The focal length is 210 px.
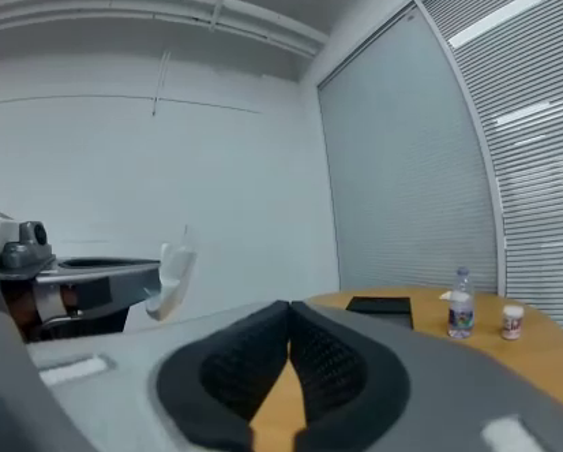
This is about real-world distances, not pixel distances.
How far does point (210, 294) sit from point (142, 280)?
139.4 centimetres

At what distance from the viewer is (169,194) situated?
134.2 centimetres

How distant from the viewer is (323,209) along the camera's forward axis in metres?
1.690

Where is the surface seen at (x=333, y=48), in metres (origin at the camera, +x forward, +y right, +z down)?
(1.395, 0.453, -1.561)

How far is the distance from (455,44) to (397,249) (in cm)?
120.6

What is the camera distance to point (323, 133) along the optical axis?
5.426ft

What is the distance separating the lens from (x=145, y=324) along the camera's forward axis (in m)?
1.225

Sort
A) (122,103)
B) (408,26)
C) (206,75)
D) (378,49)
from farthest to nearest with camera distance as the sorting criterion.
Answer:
(206,75) → (122,103) → (378,49) → (408,26)

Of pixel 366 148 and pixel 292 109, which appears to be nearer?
pixel 366 148

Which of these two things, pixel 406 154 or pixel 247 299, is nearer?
pixel 406 154

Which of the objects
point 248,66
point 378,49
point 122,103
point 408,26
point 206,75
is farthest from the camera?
point 248,66

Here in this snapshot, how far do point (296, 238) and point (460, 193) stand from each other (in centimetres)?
120.6

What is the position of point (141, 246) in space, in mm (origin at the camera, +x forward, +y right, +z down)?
(1242, -933, 156)

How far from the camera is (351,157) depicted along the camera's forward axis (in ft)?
4.630

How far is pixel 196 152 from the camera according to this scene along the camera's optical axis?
1439 millimetres

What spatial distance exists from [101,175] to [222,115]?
3.414ft

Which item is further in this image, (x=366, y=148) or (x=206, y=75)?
(x=206, y=75)

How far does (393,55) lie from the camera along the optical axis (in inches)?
37.45

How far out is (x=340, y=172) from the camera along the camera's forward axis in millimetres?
1523

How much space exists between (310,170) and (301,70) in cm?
116.3

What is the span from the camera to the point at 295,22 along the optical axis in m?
1.265

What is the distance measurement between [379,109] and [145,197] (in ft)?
5.544

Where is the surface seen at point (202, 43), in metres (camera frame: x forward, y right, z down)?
(1.499, -0.813, -1.768)
